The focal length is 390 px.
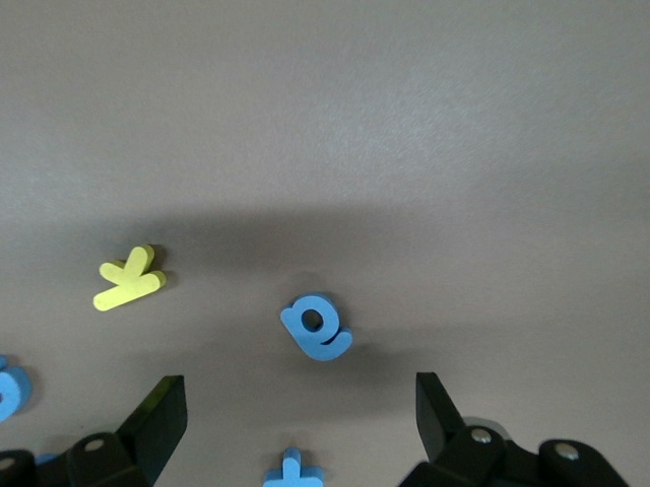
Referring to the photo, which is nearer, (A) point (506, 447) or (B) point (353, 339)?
(A) point (506, 447)

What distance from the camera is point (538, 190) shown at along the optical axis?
0.587 ft

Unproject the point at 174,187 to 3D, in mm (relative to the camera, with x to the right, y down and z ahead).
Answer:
(-70, -27, 180)

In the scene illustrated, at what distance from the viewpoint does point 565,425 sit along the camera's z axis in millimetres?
195

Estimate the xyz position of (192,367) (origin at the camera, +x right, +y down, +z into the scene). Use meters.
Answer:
(-0.066, 0.060, 0.192)

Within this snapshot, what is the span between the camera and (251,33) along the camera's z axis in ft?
0.559

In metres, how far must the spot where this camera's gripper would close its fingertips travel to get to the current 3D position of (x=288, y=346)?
0.029

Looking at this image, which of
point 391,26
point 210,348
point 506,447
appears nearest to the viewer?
point 506,447

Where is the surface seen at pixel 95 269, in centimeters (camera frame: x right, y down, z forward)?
(-11.0, 1.1, 18.5)

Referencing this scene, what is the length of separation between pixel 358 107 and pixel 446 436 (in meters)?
0.134

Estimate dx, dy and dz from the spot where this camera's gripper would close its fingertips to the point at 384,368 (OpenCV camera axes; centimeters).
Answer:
(3.9, 0.1, 2.8)

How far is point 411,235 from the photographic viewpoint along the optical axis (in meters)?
0.182

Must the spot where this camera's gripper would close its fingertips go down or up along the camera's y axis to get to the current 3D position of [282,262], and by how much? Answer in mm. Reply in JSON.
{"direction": "up", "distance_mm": 52}

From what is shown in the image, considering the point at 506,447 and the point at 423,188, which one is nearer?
the point at 506,447

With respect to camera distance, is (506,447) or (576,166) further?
(576,166)

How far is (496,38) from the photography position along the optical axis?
170 millimetres

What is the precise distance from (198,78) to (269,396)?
153 mm

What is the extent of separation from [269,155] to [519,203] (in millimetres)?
116

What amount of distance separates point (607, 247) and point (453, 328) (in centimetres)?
8.1

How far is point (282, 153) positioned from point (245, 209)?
31mm

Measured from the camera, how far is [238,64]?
172 mm

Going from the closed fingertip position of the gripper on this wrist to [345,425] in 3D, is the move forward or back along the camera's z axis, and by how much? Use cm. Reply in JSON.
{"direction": "forward", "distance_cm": 3.2}

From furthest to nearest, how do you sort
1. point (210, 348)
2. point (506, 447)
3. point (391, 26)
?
point (210, 348) → point (391, 26) → point (506, 447)

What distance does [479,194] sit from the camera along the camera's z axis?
17.9 cm

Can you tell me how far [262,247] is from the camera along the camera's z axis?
0.183 meters

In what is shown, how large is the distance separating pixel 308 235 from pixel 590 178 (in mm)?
132

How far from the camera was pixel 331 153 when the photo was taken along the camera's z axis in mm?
177
